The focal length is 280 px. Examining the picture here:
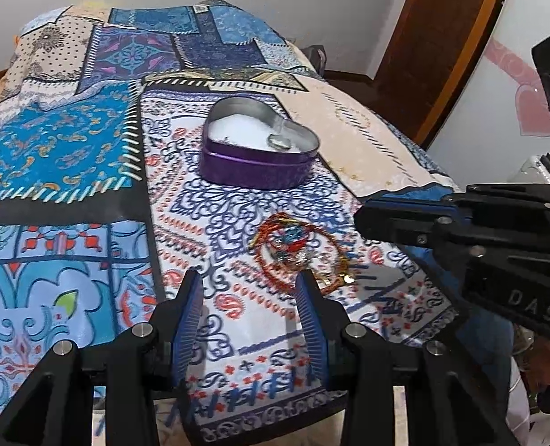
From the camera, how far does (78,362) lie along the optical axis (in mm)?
57

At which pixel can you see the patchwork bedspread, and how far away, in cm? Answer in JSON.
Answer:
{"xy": [61, 135], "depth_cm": 20.0}

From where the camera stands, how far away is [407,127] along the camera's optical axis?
5.691 ft

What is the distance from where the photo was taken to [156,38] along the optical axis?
466 mm

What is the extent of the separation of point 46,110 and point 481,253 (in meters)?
0.50

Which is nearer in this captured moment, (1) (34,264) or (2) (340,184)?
(1) (34,264)

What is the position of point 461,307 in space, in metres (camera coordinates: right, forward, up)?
(0.126, 0.149, -0.058)

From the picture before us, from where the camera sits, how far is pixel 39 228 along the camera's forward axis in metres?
0.13

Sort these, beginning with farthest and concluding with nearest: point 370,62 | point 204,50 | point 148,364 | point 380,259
point 370,62 → point 204,50 → point 380,259 → point 148,364

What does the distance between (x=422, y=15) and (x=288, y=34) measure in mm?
1009

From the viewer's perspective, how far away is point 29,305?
10.5cm

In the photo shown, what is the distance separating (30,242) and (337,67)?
2206mm

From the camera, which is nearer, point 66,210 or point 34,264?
point 34,264

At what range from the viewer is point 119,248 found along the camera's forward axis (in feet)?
0.51

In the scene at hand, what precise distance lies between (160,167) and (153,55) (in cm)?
38.4

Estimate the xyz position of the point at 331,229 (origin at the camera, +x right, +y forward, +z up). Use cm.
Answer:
(4.0, 19.7, -0.5)

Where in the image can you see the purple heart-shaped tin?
[259, 144]

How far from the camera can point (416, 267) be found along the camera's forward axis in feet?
0.57

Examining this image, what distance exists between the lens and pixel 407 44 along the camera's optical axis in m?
1.54
